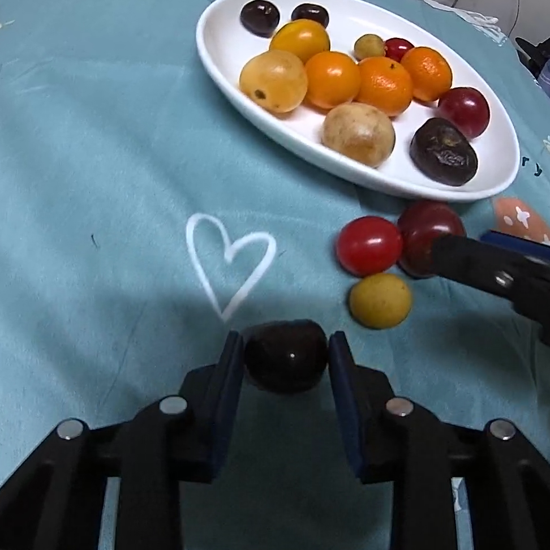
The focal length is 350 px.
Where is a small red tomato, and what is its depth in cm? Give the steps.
Position in the image: (368, 246)
Endpoints: (361, 218), (376, 273)
Size in the image = √((376 - 361)² + (273 - 218)²) = 57 px
Real size ≈ 2.6 cm
Depth = focal length × real size / size in the image = 350 × 2.6 / 57 = 16.0 cm
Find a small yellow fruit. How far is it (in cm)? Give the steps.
Position in the image: (380, 303)
Endpoints: (373, 275), (387, 328)
Size in the image = √((387 - 373)² + (328 - 275)²) = 55 px
Real size ≈ 2.4 cm
Depth = focal length × real size / size in the image = 350 × 2.4 / 55 = 15.3 cm
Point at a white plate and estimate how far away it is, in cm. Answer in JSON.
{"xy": [226, 44], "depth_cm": 20.7}
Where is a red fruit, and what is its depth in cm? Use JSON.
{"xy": [462, 106], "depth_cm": 21.3}
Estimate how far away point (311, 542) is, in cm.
10.3
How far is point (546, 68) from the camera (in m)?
0.71
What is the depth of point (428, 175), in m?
0.20
